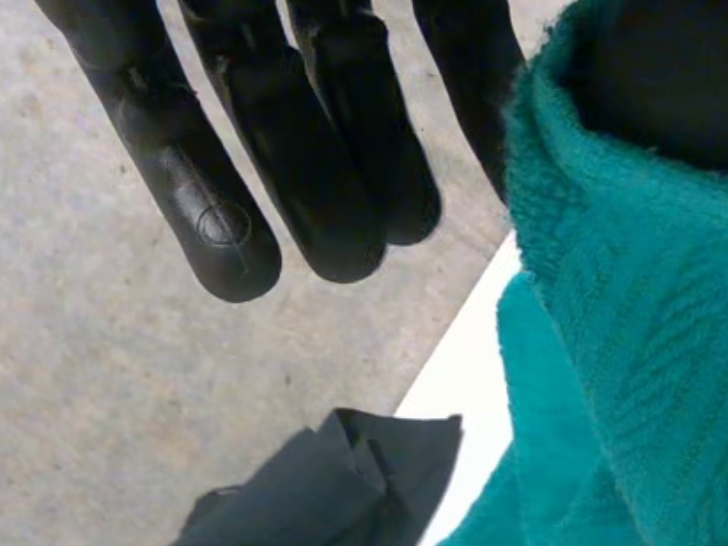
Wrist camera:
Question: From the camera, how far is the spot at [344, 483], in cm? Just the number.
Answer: 39.2

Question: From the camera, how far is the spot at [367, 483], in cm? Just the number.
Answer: 40.2

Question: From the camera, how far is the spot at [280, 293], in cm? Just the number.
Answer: 63.1

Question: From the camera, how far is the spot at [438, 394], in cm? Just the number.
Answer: 56.5

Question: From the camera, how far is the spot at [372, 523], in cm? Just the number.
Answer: 40.8

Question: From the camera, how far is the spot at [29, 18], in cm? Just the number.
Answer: 59.6

